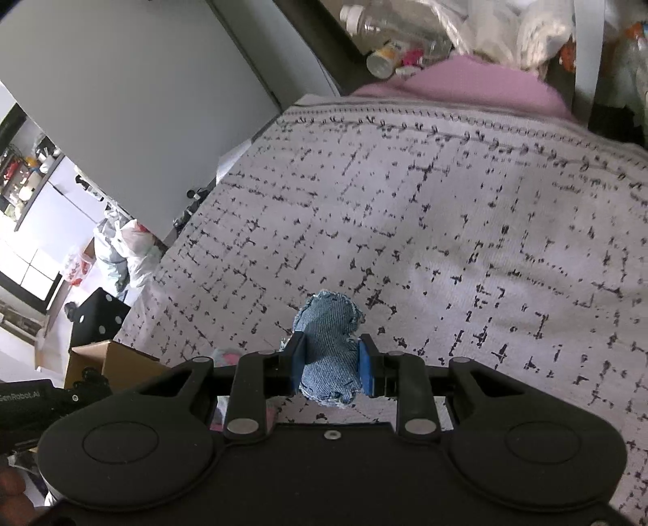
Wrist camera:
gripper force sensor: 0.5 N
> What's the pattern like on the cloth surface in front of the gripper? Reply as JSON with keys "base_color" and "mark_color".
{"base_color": "light grey", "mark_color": "black"}
> Range to the bedspread at 466,243, in inches?
9.3 inches
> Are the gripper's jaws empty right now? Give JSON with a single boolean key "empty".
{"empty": false}
> Need depth of the spot at 111,409 from the camera. Measure in inches.
2.0 inches
> Which of the spot at 435,84 or the spot at 509,134 is the shorter distance from the camera?
the spot at 509,134
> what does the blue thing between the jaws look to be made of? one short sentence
It looks like it's made of denim fabric.
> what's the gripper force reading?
0.5 N
